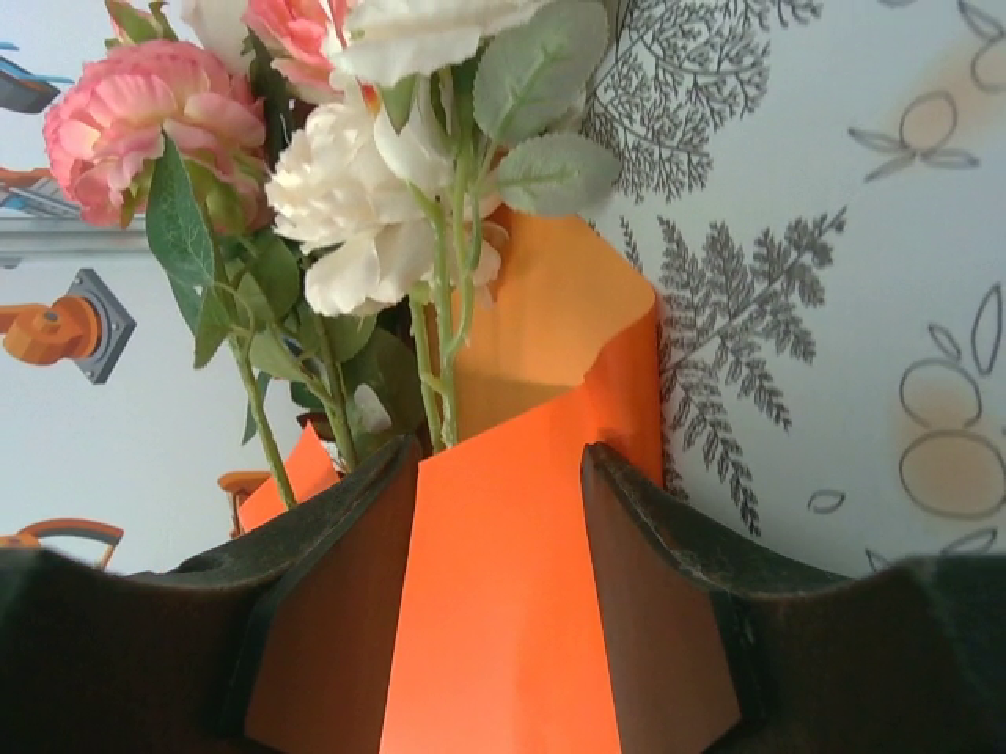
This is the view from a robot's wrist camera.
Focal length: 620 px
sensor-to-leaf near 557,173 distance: 0.138 meters
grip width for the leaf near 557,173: 0.017 meters
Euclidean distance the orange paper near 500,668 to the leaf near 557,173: 0.137 meters
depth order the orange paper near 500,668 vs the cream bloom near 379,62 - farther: the orange paper
